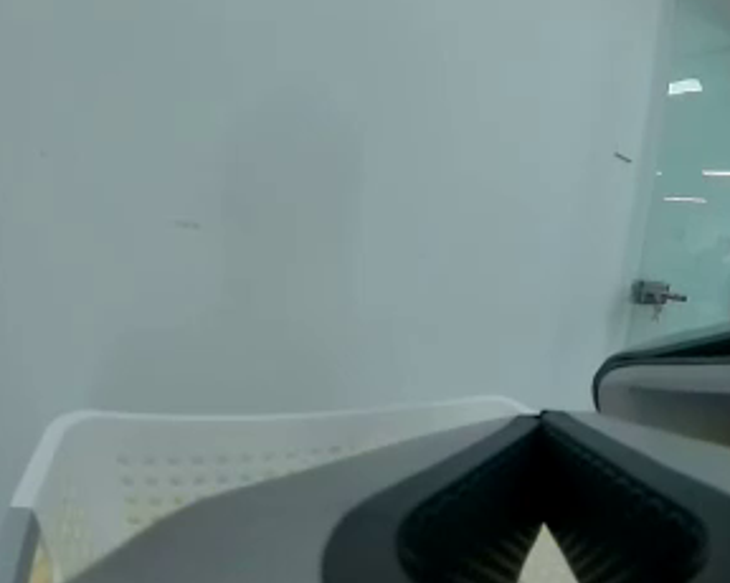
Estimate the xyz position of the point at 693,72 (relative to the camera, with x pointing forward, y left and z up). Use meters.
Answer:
(0.838, -1.071, 0.764)

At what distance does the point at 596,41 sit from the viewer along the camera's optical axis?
78.9 cm

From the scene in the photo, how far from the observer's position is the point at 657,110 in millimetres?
886

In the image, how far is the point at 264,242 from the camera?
0.748 meters

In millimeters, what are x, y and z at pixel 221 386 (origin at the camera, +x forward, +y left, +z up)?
(793, 279, -181)

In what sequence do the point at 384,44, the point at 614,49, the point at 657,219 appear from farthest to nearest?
the point at 657,219 > the point at 614,49 > the point at 384,44

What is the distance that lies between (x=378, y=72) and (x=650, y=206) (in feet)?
2.963

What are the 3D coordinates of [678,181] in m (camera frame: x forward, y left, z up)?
(0.925, -0.996, 0.348)

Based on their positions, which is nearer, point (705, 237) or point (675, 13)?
point (675, 13)

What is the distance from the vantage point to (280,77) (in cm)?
67.2

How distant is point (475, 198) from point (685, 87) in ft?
3.014

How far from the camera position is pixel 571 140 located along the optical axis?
85.6 centimetres

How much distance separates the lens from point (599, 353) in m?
1.085

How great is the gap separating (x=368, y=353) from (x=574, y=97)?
2.723 feet

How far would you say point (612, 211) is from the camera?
0.956 m

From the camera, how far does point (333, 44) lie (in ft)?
2.205

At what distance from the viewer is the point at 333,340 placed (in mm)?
831

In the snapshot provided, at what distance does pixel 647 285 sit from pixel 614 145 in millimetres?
445

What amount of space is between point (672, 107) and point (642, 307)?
2.262 ft

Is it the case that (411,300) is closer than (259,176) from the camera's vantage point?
No

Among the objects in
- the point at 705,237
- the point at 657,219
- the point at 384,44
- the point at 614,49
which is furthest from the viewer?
the point at 705,237

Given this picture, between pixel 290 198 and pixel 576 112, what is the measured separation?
29.56 inches

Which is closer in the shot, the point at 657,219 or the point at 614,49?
the point at 614,49
